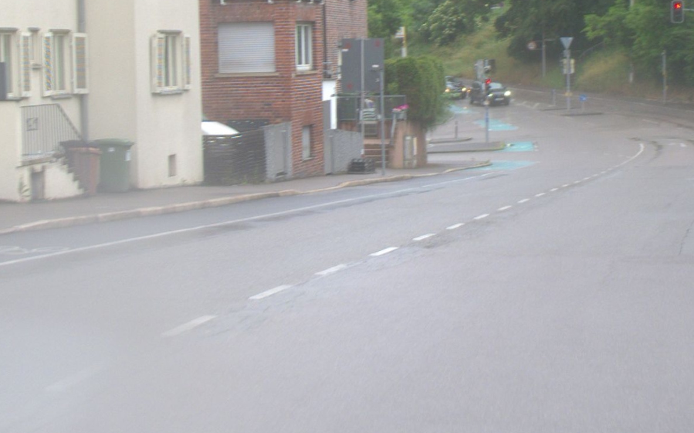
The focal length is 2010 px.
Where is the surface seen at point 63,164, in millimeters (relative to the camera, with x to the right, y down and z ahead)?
(-4891, -887, 34571)

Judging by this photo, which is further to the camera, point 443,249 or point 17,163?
point 17,163

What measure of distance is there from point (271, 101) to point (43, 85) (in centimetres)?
1448

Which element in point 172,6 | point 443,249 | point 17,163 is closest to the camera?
point 443,249

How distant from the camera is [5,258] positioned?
816 inches

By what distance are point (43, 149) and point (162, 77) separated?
299 inches

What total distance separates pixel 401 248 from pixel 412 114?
46085mm

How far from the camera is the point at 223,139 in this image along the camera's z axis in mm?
45125

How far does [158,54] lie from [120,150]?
2.22 m

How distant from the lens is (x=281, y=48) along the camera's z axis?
2015 inches

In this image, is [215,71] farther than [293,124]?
No

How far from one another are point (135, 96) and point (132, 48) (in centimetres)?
97

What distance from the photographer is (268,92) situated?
5124 centimetres

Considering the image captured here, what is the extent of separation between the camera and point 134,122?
40.5 meters

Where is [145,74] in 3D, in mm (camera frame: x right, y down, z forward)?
(-4053, -2859, 40350)

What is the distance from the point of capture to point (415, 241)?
23.9 m

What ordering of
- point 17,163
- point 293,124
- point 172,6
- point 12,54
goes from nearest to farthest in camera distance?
point 17,163 < point 12,54 < point 172,6 < point 293,124

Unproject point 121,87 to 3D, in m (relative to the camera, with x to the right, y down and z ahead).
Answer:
(-4.57, -2.61, 40.46)

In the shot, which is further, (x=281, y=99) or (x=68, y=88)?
(x=281, y=99)

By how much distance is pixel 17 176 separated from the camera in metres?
33.3

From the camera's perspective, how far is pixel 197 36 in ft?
142

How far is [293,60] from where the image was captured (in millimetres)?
51095

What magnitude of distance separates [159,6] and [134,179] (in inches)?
147
